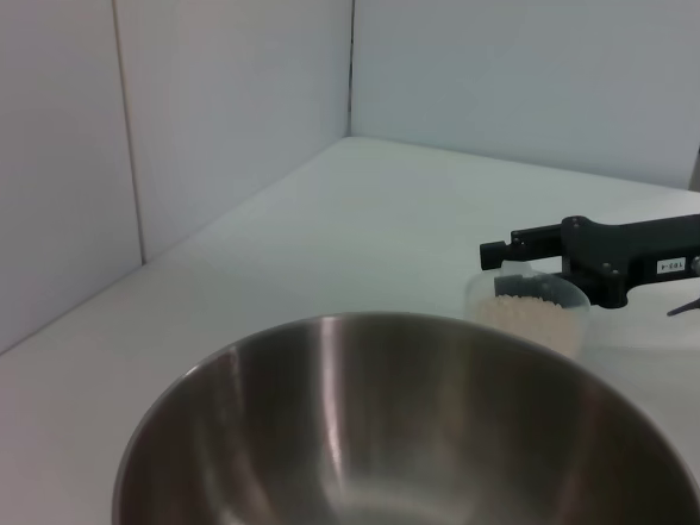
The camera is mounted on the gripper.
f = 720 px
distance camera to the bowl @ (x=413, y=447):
386 millimeters
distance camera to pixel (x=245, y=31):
650 millimeters
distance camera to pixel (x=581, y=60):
774 millimeters
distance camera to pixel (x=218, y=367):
334 millimeters
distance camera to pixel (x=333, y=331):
373 millimeters
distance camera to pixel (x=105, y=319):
529 millimeters
